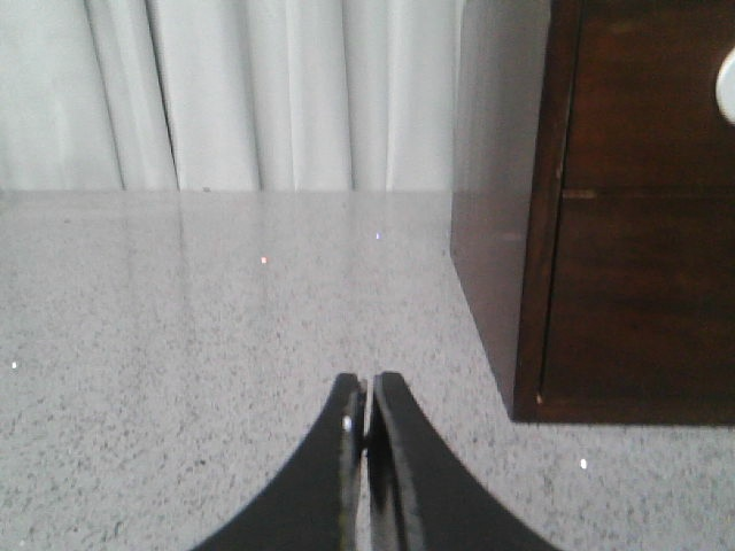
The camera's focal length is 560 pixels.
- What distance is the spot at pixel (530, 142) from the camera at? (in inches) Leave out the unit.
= 9.9
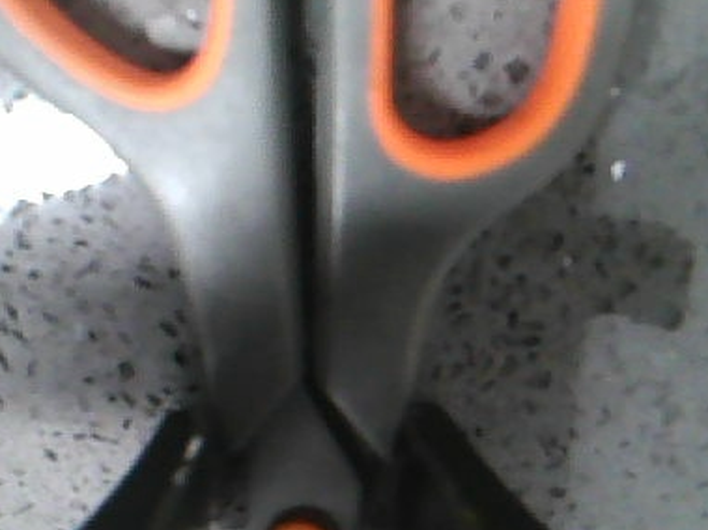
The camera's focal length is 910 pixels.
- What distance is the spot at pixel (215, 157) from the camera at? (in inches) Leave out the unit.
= 4.1
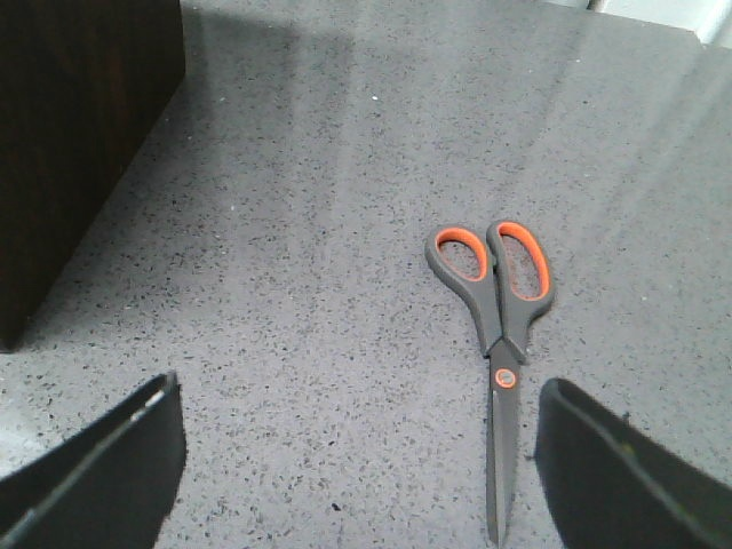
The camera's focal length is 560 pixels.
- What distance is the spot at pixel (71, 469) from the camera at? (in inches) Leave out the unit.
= 2.9
